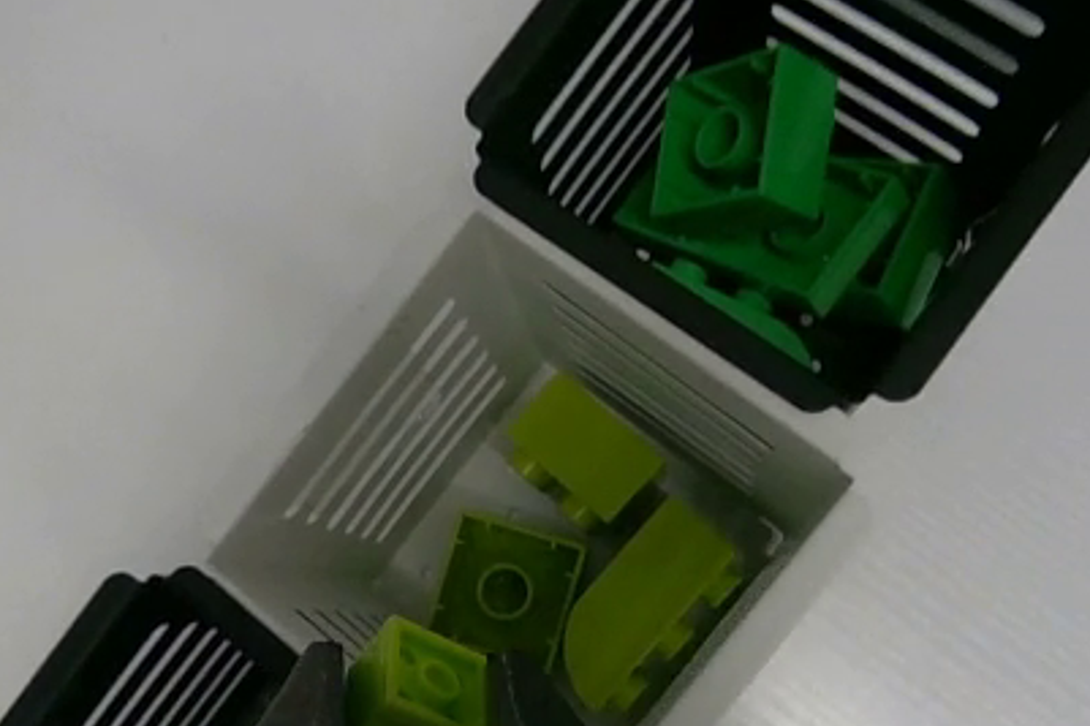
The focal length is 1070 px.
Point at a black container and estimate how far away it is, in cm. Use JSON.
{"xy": [974, 9], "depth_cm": 18.3}
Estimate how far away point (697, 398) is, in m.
0.189
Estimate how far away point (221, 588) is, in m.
0.177
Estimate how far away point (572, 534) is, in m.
0.263
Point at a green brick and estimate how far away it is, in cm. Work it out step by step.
Position in the image: (574, 447)
Edges: (527, 403), (629, 498)
Apparent size = sqrt((629 - 527)^2 + (498 - 403)^2) = 139 px
Real size: about 3.2 cm
Distance = focal length * real size / apparent size = 1070 * 3.2 / 139 = 24.6 cm
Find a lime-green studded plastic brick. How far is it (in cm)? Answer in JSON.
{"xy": [417, 689], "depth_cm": 13.7}
